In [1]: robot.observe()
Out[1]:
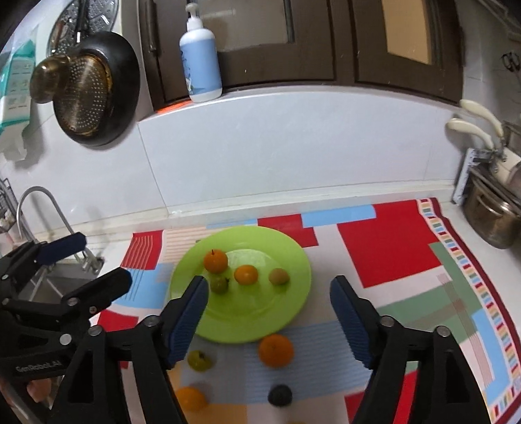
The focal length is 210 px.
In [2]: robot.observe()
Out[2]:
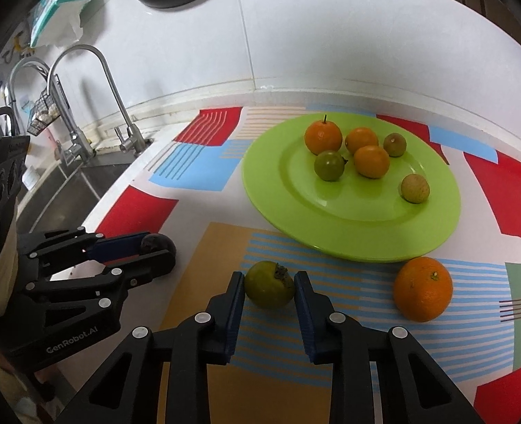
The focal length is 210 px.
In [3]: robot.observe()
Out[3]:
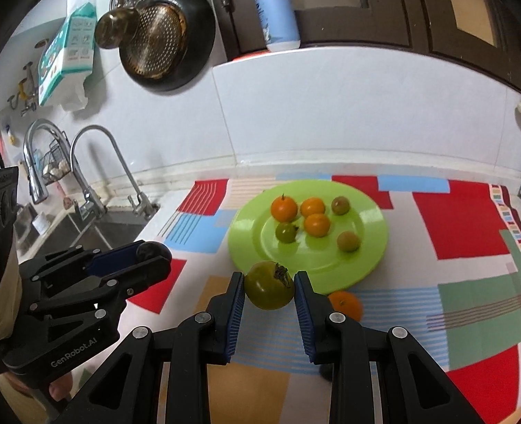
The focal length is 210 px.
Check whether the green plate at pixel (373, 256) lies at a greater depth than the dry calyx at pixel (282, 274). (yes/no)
Yes
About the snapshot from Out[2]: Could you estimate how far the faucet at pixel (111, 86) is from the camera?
~25 centimeters
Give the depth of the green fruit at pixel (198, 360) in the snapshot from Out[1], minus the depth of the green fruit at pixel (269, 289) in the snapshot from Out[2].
9 centimeters
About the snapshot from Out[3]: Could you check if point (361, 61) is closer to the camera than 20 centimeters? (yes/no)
No
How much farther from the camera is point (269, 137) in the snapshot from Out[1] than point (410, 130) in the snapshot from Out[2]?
11 centimeters
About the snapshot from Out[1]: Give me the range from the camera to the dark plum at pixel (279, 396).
~16 centimeters
